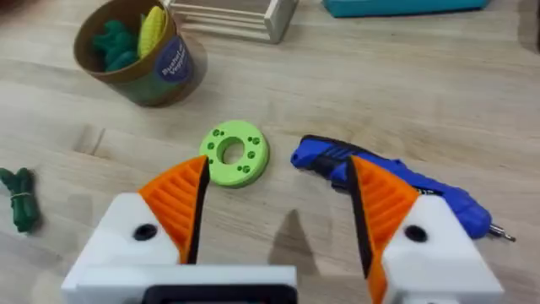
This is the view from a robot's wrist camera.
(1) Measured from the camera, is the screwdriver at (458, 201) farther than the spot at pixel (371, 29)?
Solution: No
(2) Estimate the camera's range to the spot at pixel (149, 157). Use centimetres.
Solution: 43.6 centimetres
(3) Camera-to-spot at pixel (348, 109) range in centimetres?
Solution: 39.9 centimetres
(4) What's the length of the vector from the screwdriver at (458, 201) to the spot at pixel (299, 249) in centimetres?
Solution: 16.7 centimetres
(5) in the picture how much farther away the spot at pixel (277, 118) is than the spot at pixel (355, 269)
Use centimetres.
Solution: 9.1 centimetres
